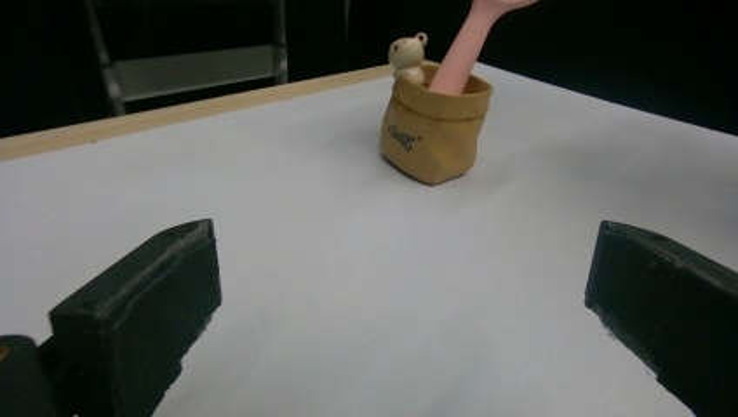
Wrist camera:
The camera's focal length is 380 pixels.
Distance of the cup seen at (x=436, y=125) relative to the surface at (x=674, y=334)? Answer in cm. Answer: Around 23.3 centimetres
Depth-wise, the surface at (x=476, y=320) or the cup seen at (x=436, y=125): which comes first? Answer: The surface at (x=476, y=320)
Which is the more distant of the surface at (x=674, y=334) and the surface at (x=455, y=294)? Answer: The surface at (x=455, y=294)
